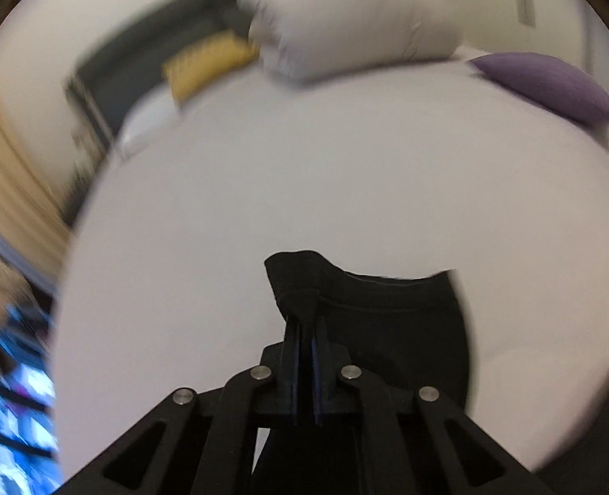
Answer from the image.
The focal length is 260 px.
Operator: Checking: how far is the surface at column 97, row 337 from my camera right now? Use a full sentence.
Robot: Judging by eye, the surface at column 97, row 337 is 32.4 cm from the camera.
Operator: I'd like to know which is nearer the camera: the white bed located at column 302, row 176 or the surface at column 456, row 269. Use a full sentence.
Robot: Out of the white bed located at column 302, row 176 and the surface at column 456, row 269, closest to the camera is the surface at column 456, row 269.
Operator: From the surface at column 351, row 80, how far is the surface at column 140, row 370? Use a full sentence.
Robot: The direct distance between the surface at column 351, row 80 and the surface at column 140, row 370 works out to 82.1 cm.
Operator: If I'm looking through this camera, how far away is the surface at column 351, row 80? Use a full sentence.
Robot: The camera sees the surface at column 351, row 80 at a depth of 61.8 cm.
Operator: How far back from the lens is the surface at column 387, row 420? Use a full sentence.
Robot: The depth of the surface at column 387, row 420 is 5.6 cm.
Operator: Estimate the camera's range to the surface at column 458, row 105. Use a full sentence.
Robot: From where the picture was taken, the surface at column 458, row 105 is about 41.6 cm away.
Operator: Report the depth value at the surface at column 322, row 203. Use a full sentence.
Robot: The surface at column 322, row 203 has a depth from the camera of 33.8 cm.
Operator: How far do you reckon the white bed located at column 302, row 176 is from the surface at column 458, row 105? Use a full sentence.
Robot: The estimated distance from the surface at column 458, row 105 to the white bed located at column 302, row 176 is 39.2 cm.
